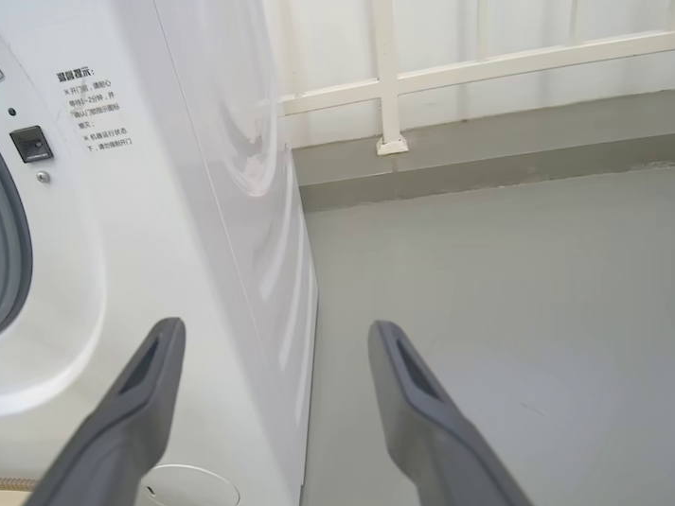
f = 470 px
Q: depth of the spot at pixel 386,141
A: Around 101.7 cm
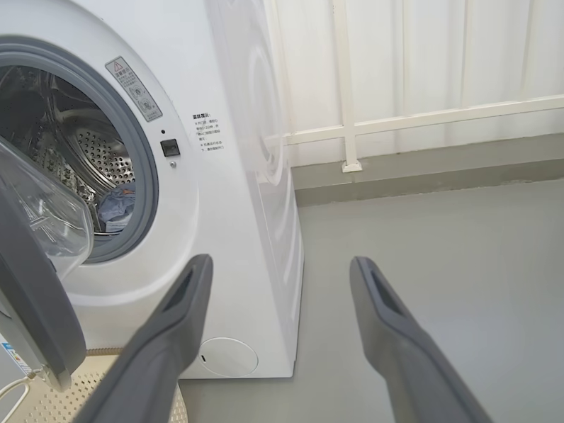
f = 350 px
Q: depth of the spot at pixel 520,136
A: Around 119.2 cm
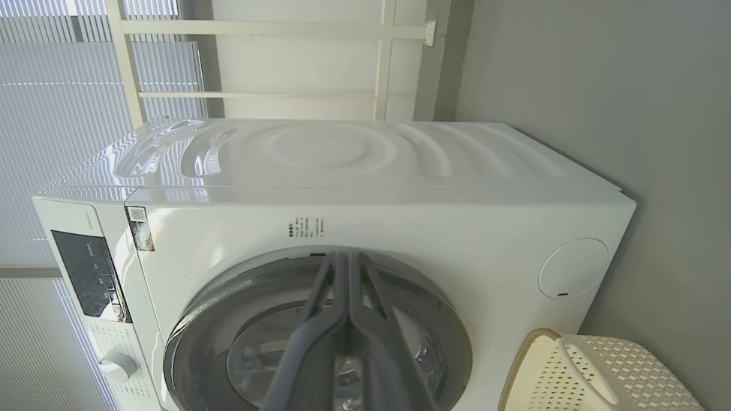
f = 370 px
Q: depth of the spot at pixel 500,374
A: Around 63.4 cm
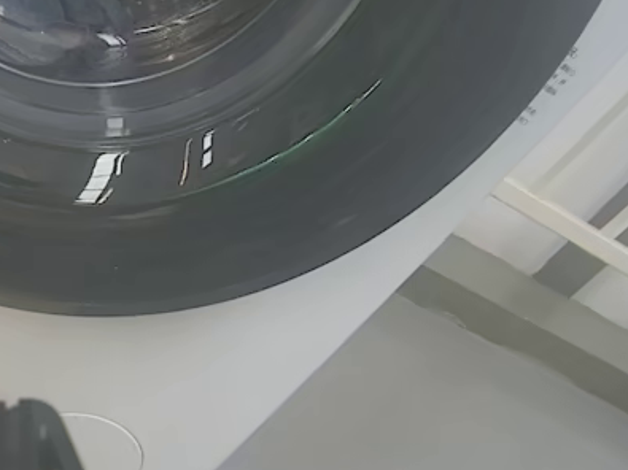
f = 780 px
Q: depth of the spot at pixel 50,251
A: Around 41.2 cm
